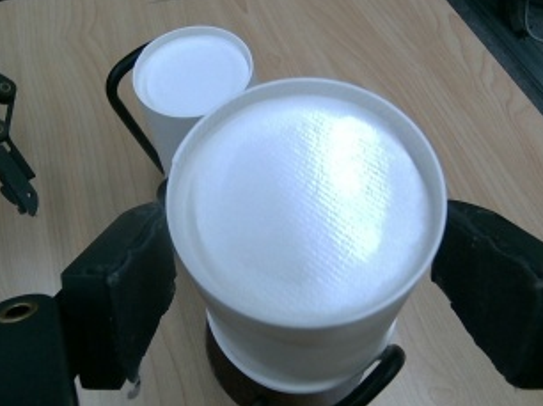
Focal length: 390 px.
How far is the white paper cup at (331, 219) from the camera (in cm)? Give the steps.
Real span: about 5.8 cm
Edge pixels: (194, 280), (441, 172)
Apparent span = sqrt((441 - 194)^2 + (280 - 172)^2) = 270 px
Depth = focal length * real span / apparent span = 390 * 5.8 / 270 = 8.4 cm
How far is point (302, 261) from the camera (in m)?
0.081
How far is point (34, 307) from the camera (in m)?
0.065
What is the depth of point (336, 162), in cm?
8.9
